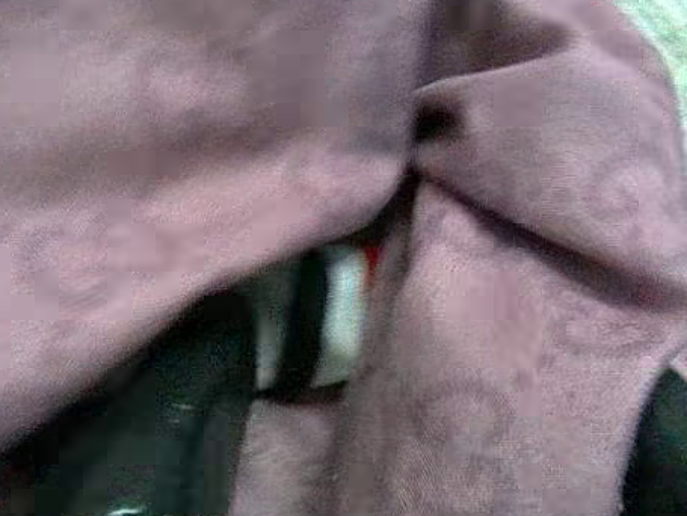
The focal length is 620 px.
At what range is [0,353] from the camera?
64 mm

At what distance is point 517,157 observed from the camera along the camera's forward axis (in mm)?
79

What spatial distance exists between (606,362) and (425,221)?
31 mm

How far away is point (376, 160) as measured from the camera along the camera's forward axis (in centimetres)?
8.8

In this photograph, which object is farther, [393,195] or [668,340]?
[393,195]

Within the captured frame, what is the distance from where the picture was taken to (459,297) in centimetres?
7.7

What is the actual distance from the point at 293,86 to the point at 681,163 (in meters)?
0.05

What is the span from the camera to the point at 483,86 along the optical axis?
84 mm

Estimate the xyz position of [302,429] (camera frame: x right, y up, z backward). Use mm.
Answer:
(-7, -29, -102)

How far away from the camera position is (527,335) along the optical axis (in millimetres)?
73

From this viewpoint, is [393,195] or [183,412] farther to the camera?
[393,195]

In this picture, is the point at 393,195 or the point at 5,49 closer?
the point at 5,49

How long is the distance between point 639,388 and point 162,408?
5.3cm

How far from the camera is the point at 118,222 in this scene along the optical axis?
75 millimetres

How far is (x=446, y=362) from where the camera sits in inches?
2.83

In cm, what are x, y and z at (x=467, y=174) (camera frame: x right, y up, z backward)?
(1.7, 1.1, -8.4)

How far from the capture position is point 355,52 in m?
0.09

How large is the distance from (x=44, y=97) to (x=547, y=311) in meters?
0.06

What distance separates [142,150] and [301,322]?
0.125ft

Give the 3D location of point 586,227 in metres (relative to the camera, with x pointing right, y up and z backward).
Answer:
(0.029, 0.004, -0.073)

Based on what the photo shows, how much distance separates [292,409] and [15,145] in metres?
0.06
